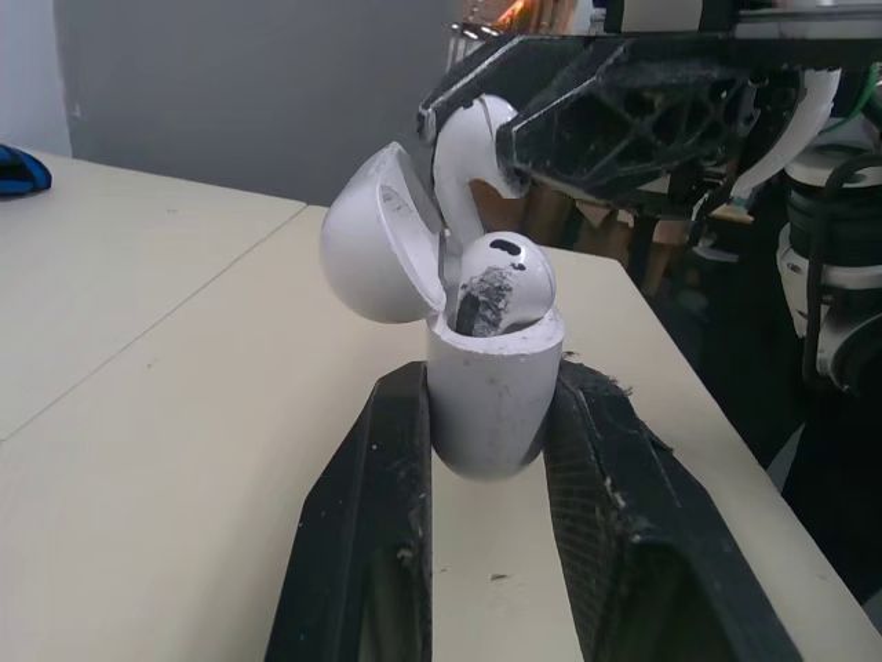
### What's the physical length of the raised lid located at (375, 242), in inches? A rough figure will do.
about 1 in

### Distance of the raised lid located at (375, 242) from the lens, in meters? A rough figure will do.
about 0.07 m

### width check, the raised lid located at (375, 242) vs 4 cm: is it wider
no

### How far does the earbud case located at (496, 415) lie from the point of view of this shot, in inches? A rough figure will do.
about 3 in

